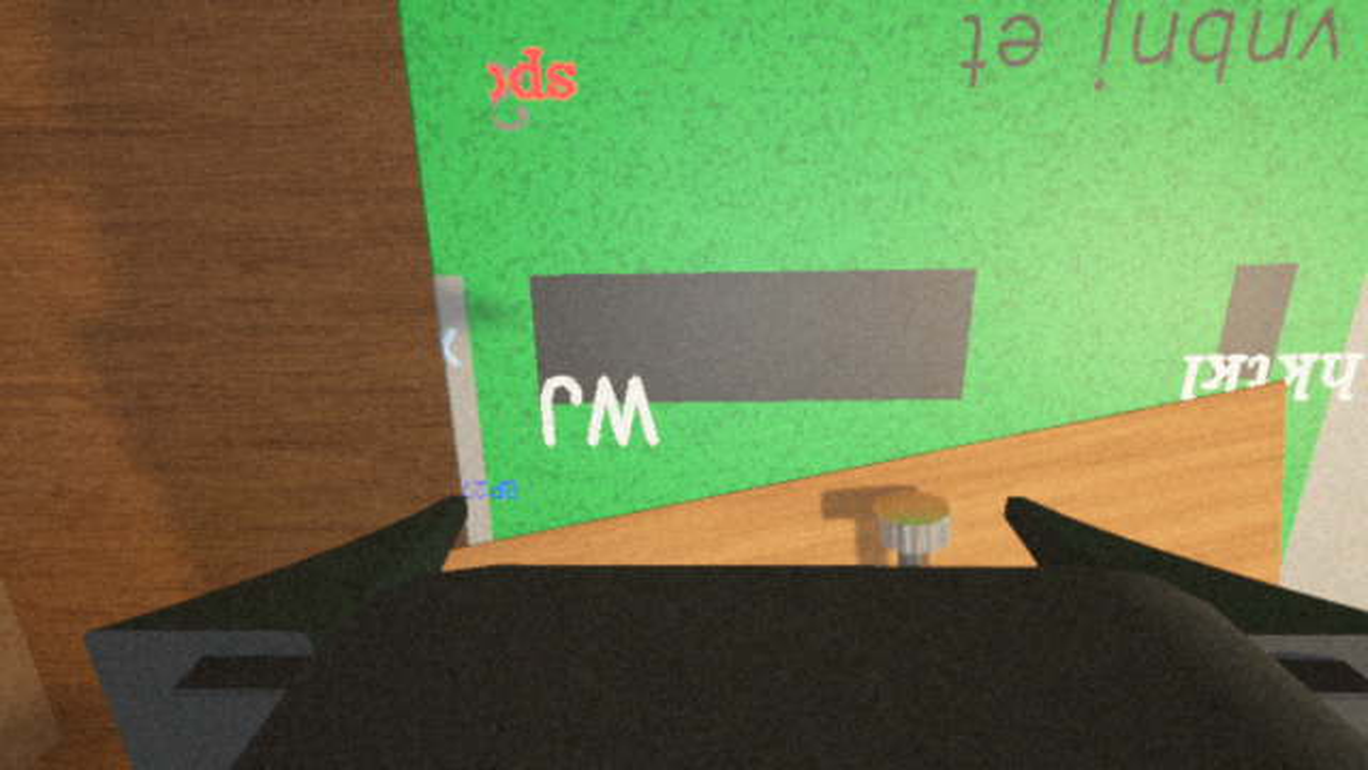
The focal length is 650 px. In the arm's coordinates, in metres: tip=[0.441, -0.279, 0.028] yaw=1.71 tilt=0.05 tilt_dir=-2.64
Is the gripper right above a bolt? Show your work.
Bolt: at (911, 525)
Going straight down, the gripper lands at: (717, 352)
Offset right in the image: about 0.071 m
Offset up in the image: about -0.057 m
Image right, in the arm's axes = (cos(yaw), sin(yaw)) = (cos(1.71), sin(1.71)) = (-0.139, 0.990)
Image up, in the arm's axes = (-sin(yaw), cos(yaw)) = (-0.990, -0.139)
Move = offset right * image right + offset up * image up = 0.071 * (-0.139, 0.990) + (-0.057) * (-0.990, -0.139) = (0.047, 0.078) m
Goal = tip + move = (0.441, -0.279) + (0.047, 0.078) = (0.488, -0.201) m
Distance to move = sqrt(0.047^2 + 0.078^2) = 0.091 m
Lined up (within 0.02 m)? 0.091 >= 0.02, so no
